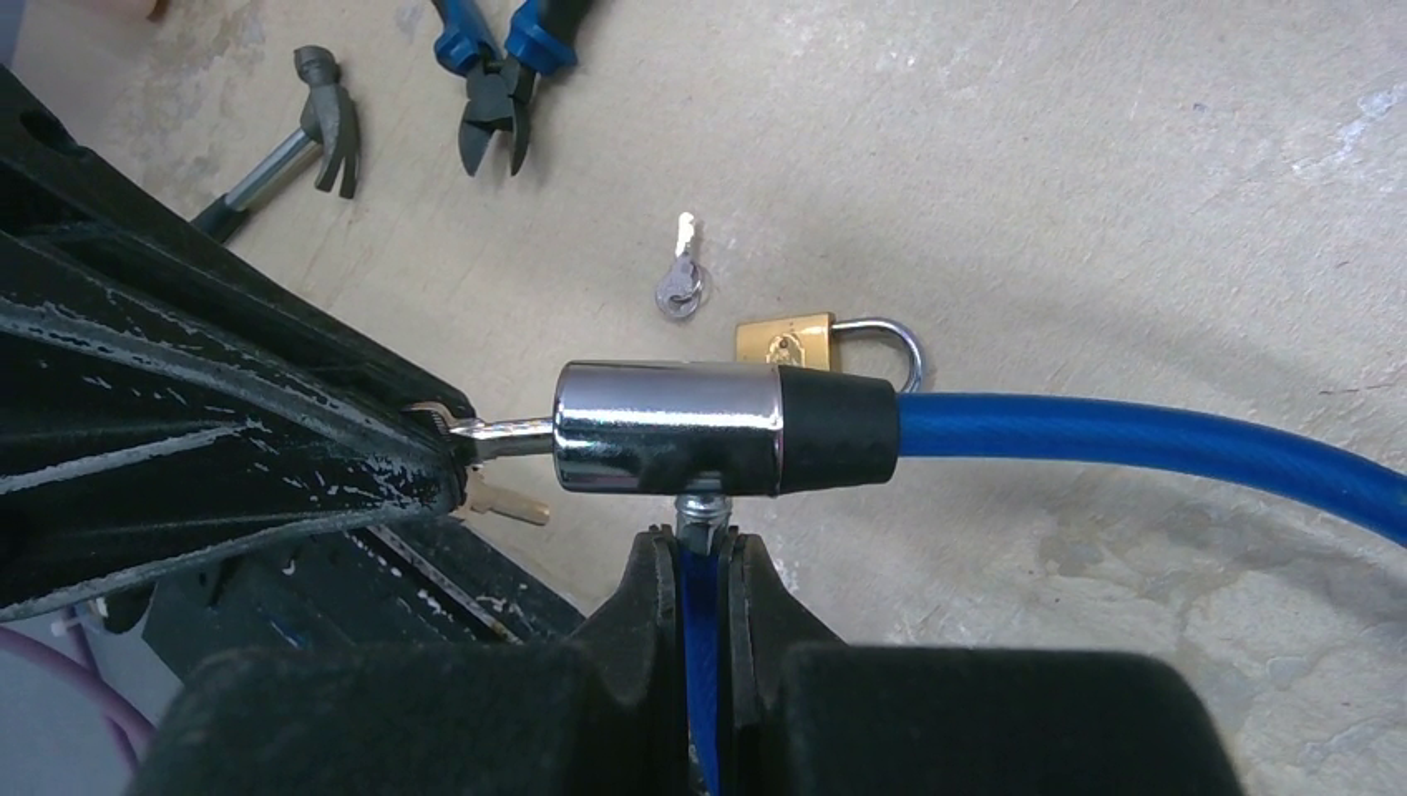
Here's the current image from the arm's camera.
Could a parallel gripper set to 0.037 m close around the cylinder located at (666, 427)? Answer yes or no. yes
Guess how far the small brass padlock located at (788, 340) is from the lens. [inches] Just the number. 8.7
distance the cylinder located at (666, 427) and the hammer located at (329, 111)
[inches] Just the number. 10.9
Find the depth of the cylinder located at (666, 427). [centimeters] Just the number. 12.1
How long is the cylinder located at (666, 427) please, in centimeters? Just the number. 3.8
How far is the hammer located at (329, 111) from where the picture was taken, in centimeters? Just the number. 30.7
